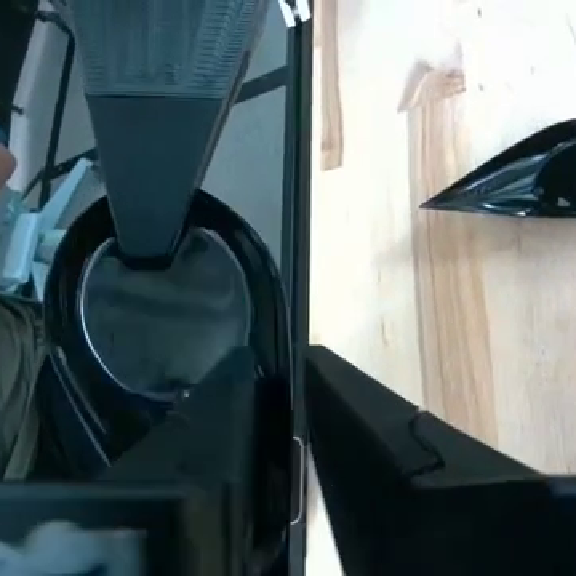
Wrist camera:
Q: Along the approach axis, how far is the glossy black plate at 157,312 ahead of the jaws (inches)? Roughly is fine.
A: Estimated 1 in.
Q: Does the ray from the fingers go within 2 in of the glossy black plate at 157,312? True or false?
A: true
